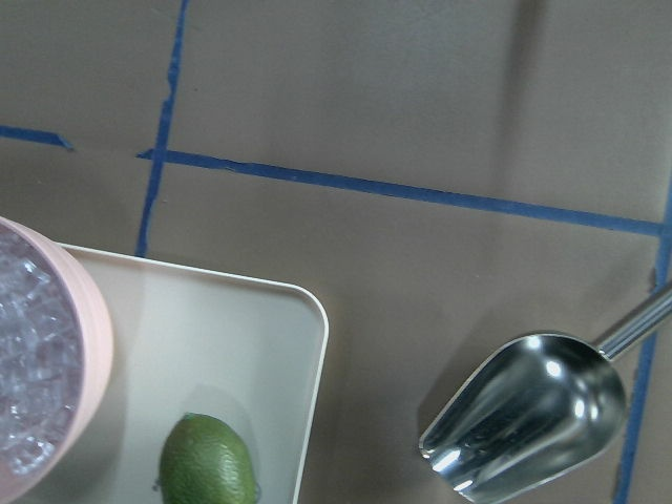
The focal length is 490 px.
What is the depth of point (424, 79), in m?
0.385
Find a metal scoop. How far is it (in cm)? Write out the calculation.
Position in the image: (540, 408)
Opposite edges: (530, 335), (591, 458)
Span in the image = √((591 − 530)² + (458 − 335)²) = 137 px
Actual span ≈ 9.7 cm
Depth = focal length × actual span ÷ span in the image = 490 × 9.7 ÷ 137 = 34.7 cm
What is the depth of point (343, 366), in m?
0.385
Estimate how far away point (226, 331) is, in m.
0.390
